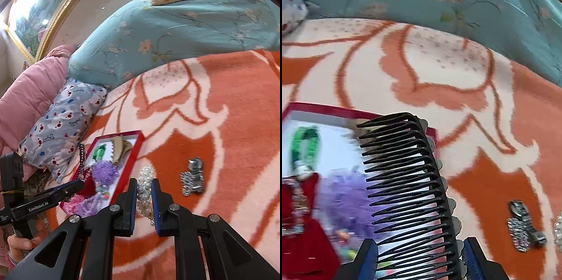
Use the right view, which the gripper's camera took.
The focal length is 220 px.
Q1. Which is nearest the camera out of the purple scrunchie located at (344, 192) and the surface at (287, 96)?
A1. The purple scrunchie located at (344, 192).

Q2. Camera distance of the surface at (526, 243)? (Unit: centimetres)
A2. Around 28.0 cm.

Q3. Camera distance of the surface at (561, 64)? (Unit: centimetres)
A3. Around 56.6 cm.

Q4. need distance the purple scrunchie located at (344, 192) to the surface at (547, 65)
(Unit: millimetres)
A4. Around 628 mm.

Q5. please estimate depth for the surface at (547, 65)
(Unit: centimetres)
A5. Around 56.7 cm.

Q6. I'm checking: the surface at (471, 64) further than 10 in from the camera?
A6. Yes.

